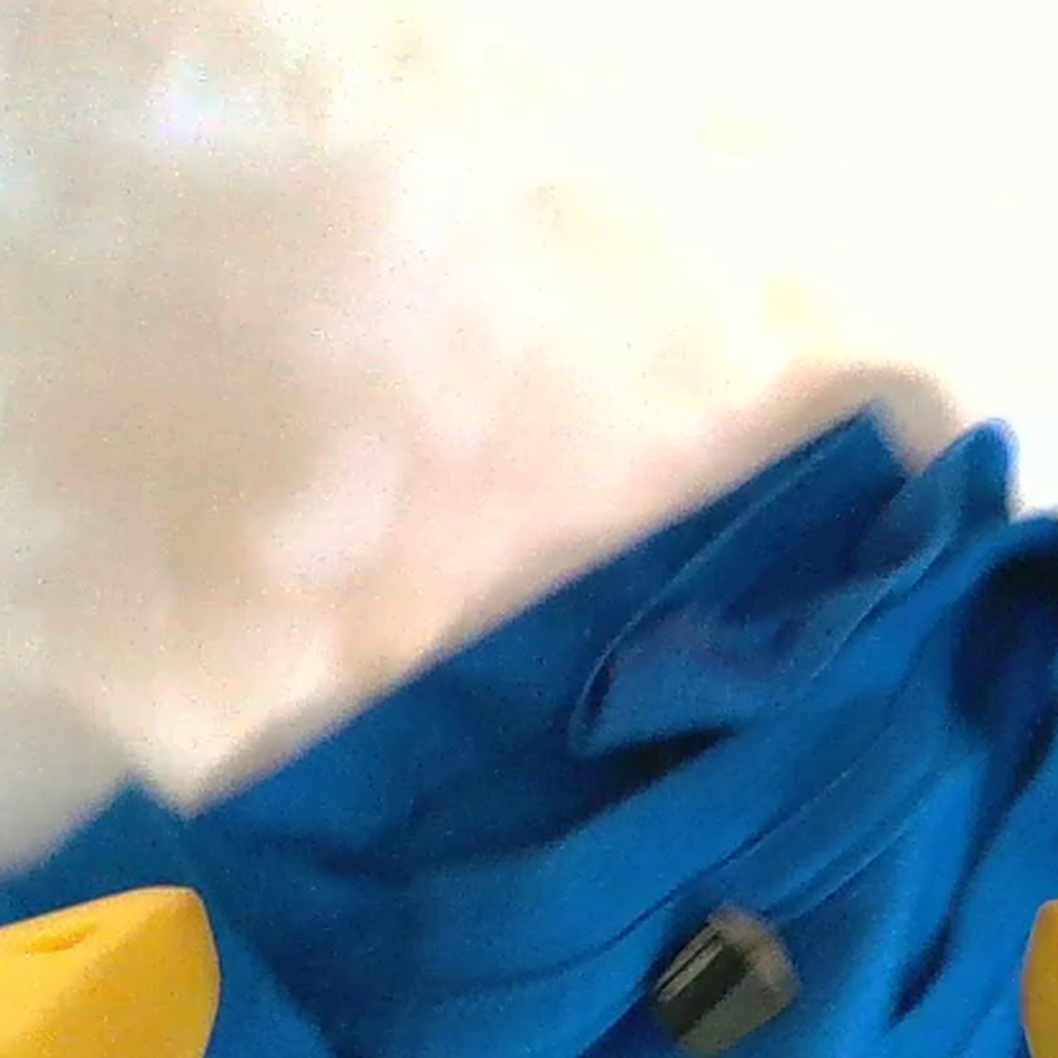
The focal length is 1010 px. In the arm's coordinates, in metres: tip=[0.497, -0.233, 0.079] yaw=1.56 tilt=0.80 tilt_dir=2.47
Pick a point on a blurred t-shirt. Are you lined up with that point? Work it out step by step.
Blurred t-shirt: pixel (832, 727)
Spot straight below the gripper: (434, 884)
Gap right in the image ≈ 0.060 m
Gap up in the image ≈ 0.022 m
Image right, in the arm's axes = (cos(yaw), sin(yaw)) = (cos(1.56), sin(1.56)) = (0.011, 1.000)
Image up, in the arm's axes = (-sin(yaw), cos(yaw)) = (-1.000, 0.011)
Move = gap right * image right + gap up * image up = 0.060 * (0.011, 1.000) + 0.022 * (-1.000, 0.011) = (-0.021, 0.060) m
Target = tip + move = (0.497, -0.233) + (-0.021, 0.060) = (0.476, -0.173) m
Distance to move = sqrt((-0.021)^2 + 0.060^2) = 0.064 m
Lined up (within 0.02 m)? 0.064 >= 0.02, so no
